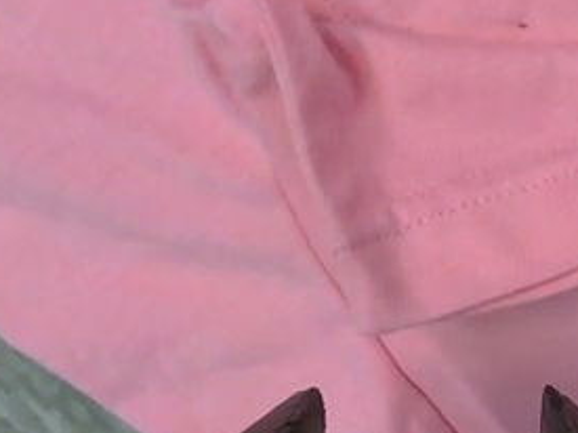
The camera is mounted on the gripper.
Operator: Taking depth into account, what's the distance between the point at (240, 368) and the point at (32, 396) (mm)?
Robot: Approx. 70 millimeters
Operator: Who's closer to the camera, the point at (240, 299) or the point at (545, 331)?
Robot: The point at (545, 331)
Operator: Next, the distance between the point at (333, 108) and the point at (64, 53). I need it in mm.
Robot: Approx. 67 millimeters
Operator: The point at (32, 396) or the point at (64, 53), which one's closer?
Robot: The point at (64, 53)
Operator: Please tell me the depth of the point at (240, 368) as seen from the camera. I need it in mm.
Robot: Approx. 210 millimeters
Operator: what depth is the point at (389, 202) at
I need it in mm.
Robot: Approx. 179 millimeters
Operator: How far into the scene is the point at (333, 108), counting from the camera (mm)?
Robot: Approx. 174 millimeters
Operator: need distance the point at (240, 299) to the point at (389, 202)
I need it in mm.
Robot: Approx. 47 millimeters
